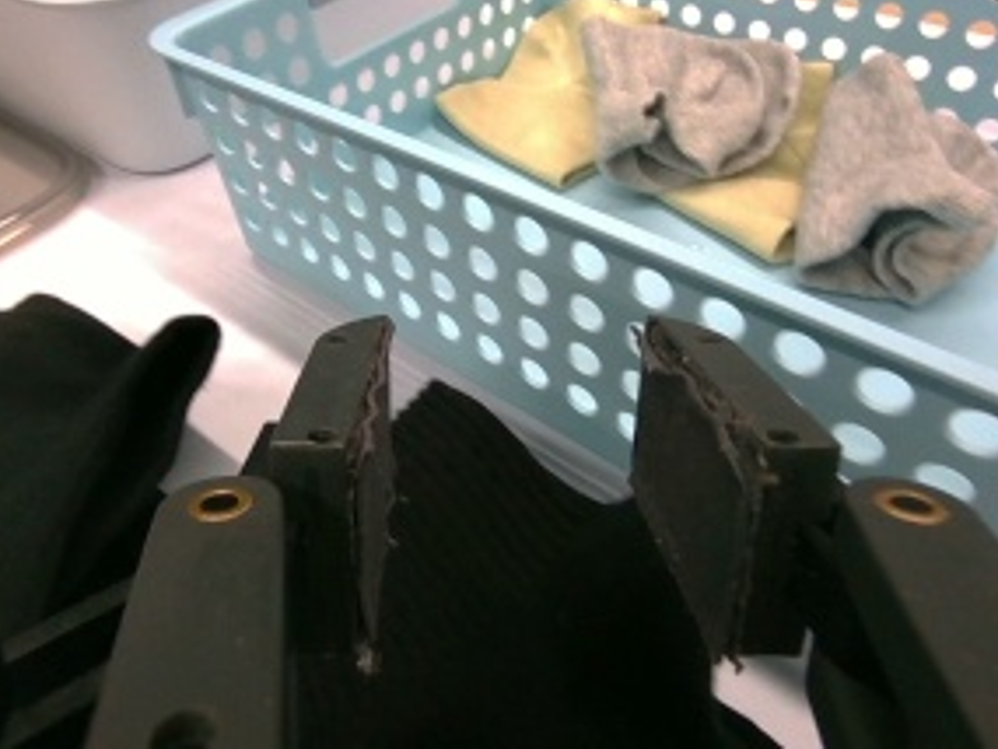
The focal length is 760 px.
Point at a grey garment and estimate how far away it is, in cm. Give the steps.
Location: (908, 176)
Edge pixels: (884, 297), (922, 108)
Size in the image = √((922 - 884)² + (297 - 108)²) = 193 px
Real size ≈ 6.2 cm
Depth = focal length × real size / size in the image = 760 × 6.2 / 193 = 24.4 cm
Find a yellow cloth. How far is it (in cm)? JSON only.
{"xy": [520, 110], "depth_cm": 32.7}
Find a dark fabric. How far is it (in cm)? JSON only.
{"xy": [68, 397], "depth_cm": 20.7}
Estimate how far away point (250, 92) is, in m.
0.205
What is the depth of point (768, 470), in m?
0.071
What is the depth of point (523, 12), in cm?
35.2
